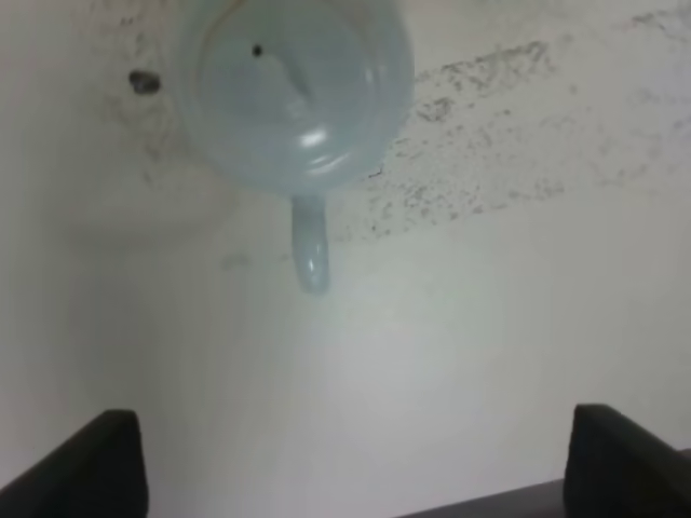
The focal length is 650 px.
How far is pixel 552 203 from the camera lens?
0.854 feet

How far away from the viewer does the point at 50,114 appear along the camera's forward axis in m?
0.251

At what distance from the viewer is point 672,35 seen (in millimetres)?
236

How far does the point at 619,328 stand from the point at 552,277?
3.9 cm

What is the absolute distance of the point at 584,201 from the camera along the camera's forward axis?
0.260 metres

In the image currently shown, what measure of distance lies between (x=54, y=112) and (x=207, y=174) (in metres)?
0.061

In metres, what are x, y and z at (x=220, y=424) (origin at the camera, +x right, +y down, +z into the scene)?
(-0.060, 0.074, 0.302)

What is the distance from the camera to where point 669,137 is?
0.250 m

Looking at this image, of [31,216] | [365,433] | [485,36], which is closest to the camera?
[485,36]

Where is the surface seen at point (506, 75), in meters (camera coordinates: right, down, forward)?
(0.057, -0.070, 0.242)

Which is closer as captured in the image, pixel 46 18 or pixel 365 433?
pixel 46 18

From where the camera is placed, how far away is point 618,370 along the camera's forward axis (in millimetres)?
289

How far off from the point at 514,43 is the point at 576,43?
2.2 cm

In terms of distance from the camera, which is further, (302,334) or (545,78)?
(302,334)

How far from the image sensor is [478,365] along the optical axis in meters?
0.289

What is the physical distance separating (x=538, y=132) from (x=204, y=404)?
0.605 feet

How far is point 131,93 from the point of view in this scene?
247mm

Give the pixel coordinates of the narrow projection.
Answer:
(311, 242)
